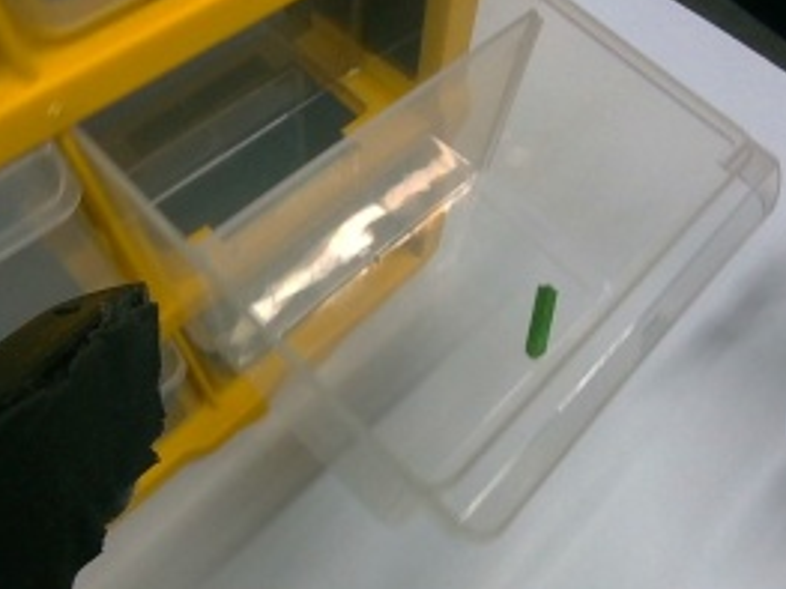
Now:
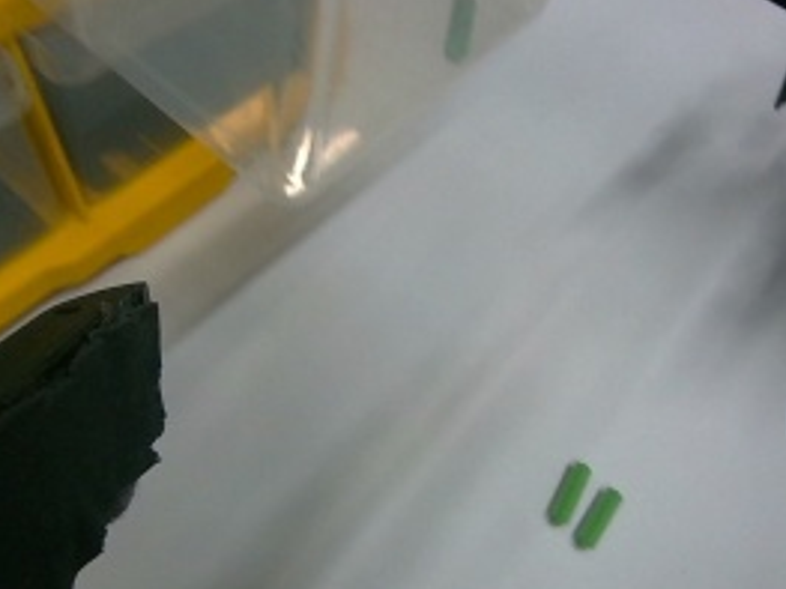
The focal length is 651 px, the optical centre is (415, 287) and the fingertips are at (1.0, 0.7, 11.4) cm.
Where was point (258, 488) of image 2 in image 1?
out of view
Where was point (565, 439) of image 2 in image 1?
out of view
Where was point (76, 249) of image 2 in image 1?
[209, 435]
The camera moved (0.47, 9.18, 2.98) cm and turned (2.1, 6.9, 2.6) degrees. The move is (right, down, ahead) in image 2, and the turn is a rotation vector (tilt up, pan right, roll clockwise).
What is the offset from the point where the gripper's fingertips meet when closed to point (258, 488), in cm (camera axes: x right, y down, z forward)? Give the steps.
Match in image 1: out of view, so can't triangulate
Depth by eye ~ 22.6 cm
Right of the camera = (x - centre x) * depth / focal length = (258 - 415) * 22.6 / 651 = -5.5 cm
Down from the camera = (y - centre y) * depth / focal length = (488 - 287) * 22.6 / 651 = 7.0 cm
Offset = (right, down, depth) - fingertips = (-5.5, 7.0, 22.6) - (1.0, 0.7, 11.4) = (-6.5, 6.3, 11.2) cm
Would the fingertips close on that exact spot? no
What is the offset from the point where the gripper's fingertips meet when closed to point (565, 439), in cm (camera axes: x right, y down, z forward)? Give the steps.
Match in image 1: out of view, so can't triangulate
Depth by eye ~ 25.6 cm
Right of the camera = (x - centre x) * depth / focal length = (565 - 415) * 25.6 / 651 = 5.9 cm
Down from the camera = (y - centre y) * depth / focal length = (439 - 287) * 25.6 / 651 = 6.0 cm
Offset = (right, down, depth) - fingertips = (5.9, 6.0, 25.6) - (1.0, 0.7, 11.4) = (4.9, 5.3, 14.2) cm
Would the fingertips close on that exact spot? no
